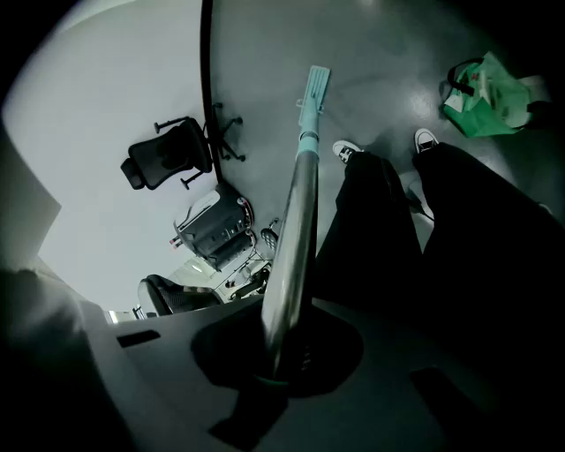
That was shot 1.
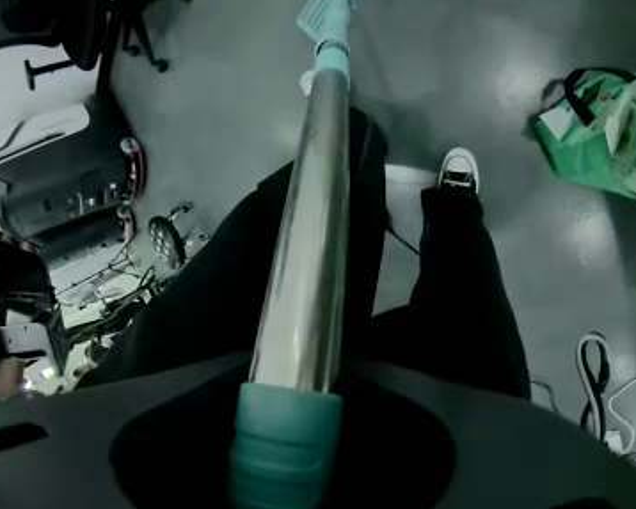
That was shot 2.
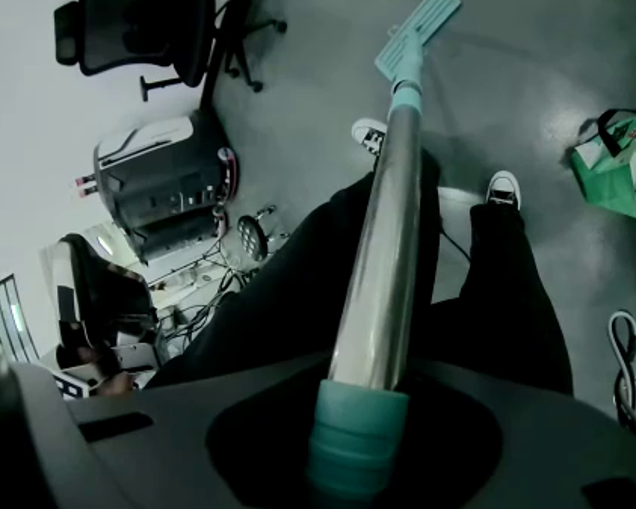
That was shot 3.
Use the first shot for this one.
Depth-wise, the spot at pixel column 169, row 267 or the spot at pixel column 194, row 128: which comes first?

The spot at pixel column 194, row 128.

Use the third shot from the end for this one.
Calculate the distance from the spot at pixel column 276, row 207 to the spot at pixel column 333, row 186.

About 0.791 metres.

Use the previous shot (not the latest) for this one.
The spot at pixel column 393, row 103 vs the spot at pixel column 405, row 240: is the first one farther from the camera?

Nope.

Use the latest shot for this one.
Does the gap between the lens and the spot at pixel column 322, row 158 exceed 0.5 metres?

Yep.

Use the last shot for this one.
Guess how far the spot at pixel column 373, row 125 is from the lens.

About 0.814 metres.

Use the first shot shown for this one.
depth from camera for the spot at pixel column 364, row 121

About 0.485 metres.

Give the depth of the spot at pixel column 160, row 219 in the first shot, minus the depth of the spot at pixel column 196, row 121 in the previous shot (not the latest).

0.504 metres.

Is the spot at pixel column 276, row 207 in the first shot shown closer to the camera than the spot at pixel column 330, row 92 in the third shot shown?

Nope.

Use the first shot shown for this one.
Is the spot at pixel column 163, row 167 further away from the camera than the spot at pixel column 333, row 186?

Yep.

